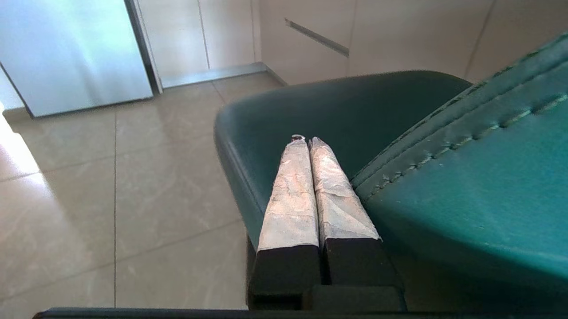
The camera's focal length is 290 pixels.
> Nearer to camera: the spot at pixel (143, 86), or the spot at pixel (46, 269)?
the spot at pixel (46, 269)
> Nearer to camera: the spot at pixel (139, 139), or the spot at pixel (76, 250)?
the spot at pixel (76, 250)
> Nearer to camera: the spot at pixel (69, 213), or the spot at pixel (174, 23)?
the spot at pixel (69, 213)
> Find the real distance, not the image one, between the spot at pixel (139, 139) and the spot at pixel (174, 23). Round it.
71 cm
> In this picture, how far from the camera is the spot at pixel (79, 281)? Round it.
85 cm
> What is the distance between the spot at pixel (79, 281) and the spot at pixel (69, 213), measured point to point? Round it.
33 cm
